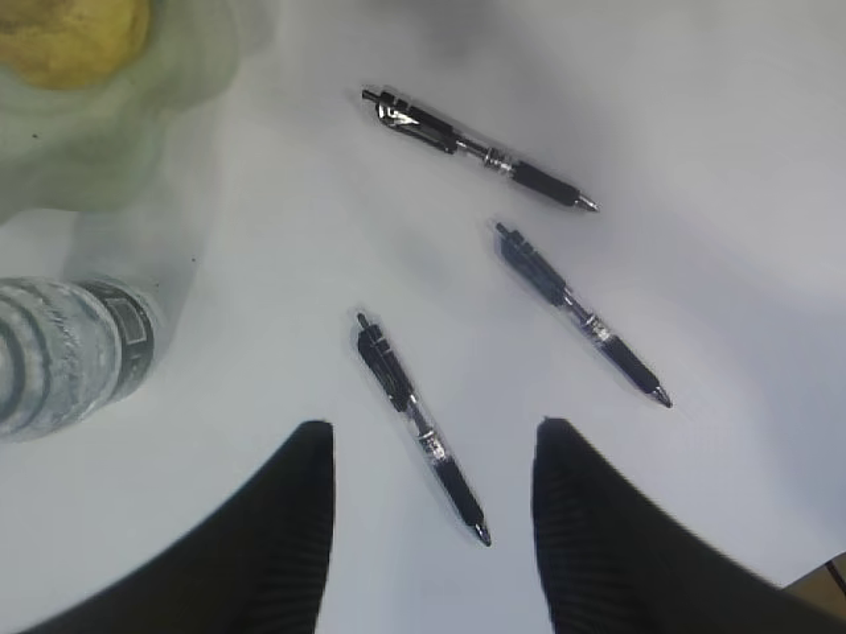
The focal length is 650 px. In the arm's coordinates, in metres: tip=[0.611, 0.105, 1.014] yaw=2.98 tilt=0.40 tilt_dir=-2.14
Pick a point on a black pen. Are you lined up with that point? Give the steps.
Black pen: pixel (518, 251)
Where the gripper would land: (358, 351)
Error right in the picture ≈ 0.090 m
Error up in the picture ≈ 0.056 m
Picture right, in the arm's axes = (cos(yaw), sin(yaw)) = (cos(2.98), sin(2.98)) = (-0.987, 0.161)
Picture up, in the arm's axes = (-sin(yaw), cos(yaw)) = (-0.161, -0.987)
Move = error right × picture right + error up × picture up = 0.090 × (-0.987, 0.161) + 0.056 × (-0.161, -0.987) = (-0.098, -0.041) m
New position = tip + move = (0.611, 0.105) + (-0.098, -0.041) = (0.513, 0.064) m
Distance to move = √((-0.098)² + (-0.041)²) = 0.106 m
Lined up (within 0.02 m)? 0.106 ≥ 0.02, so no
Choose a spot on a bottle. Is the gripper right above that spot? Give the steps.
Bottle: pixel (81, 342)
Where the gripper would land: (358, 351)
Error right in the picture ≈ -0.105 m
Error up in the picture ≈ 0.013 m
Picture right, in the arm's axes = (cos(yaw), sin(yaw)) = (cos(2.98), sin(2.98)) = (-0.987, 0.161)
Picture up, in the arm's axes = (-sin(yaw), cos(yaw)) = (-0.161, -0.987)
Move = error right × picture right + error up × picture up = -0.105 × (-0.987, 0.161) + 0.013 × (-0.161, -0.987) = (0.102, -0.030) m
New position = tip + move = (0.611, 0.105) + (0.102, -0.030) = (0.713, 0.075) m
Distance to move = √(0.102² + (-0.030)²) = 0.106 m
Lined up (within 0.02 m)? 0.106 ≥ 0.02, so no
